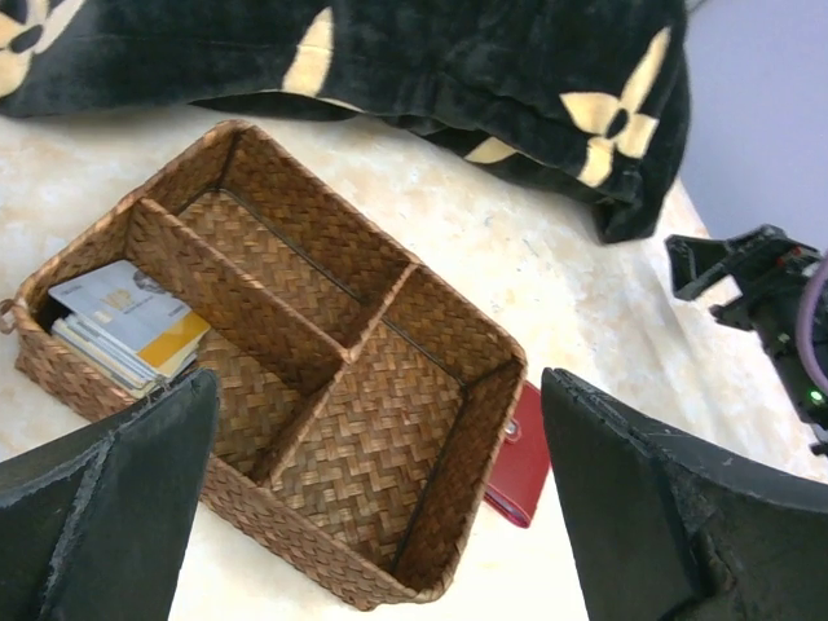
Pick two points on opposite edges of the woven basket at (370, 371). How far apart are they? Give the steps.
Real size ≈ 25.9 cm
Edge pixels: (101, 220), (475, 510)
Size in pixels = √((475 − 101)² + (510 − 220)²) = 473 px
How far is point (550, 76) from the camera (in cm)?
48.1
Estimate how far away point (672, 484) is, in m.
0.08
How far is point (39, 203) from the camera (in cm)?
35.6
